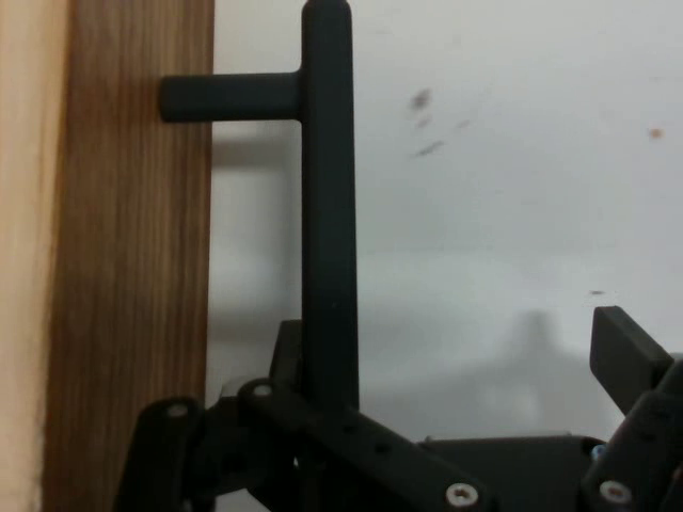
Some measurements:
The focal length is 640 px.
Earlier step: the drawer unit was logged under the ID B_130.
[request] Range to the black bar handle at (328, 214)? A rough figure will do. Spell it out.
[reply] one hundred sixty-five millimetres
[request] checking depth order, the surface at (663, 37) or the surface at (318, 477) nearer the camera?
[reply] the surface at (318, 477)
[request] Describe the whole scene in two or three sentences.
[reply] A black bar handle sticks out from a wooden panel on the left side of the view. The black fingers of a gripper, with visible screws, reach in from the bottom, one of them close to the handle. Behind them is a whitish surface with a few dark smudges, a small orange spot and some soft shadows.
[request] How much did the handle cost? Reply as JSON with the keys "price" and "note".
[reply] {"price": null, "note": "The price of the handle can't be told from the photo."}
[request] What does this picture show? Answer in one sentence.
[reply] A black robot gripper is next to a black bar handle mounted on a wooden panel, with a pale surface behind them.
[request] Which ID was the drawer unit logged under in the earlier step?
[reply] B_130
